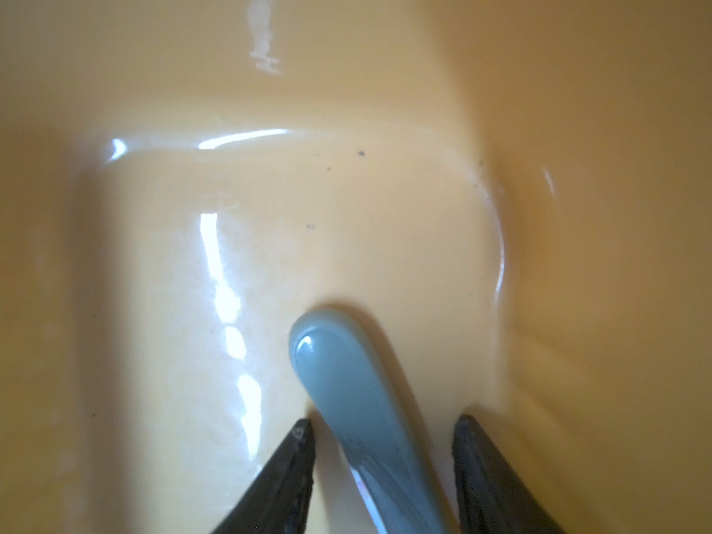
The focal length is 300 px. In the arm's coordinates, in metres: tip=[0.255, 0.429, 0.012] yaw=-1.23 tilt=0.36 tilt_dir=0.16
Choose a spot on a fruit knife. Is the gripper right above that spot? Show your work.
Fruit knife: at (355, 402)
Spot straight below the gripper: (379, 436)
Offset right in the picture ≈ -0.007 m
Offset up in the picture ≈ 0.012 m
Picture right, in the arm's axes = (cos(yaw), sin(yaw)) = (cos(-1.23), sin(-1.23)) = (0.334, -0.942)
Picture up, in the arm's axes = (-sin(yaw), cos(yaw)) = (0.942, 0.334)
Move = offset right × picture right + offset up × picture up = -0.007 × (0.334, -0.942) + 0.012 × (0.942, 0.334) = (0.009, 0.011) m
Target = tip + move = (0.255, 0.429) + (0.009, 0.011) = (0.264, 0.440) m
Distance to move = √(0.009² + 0.011²) = 0.014 m
Lined up (within 0.02 m)? 0.014 < 0.02, so yes
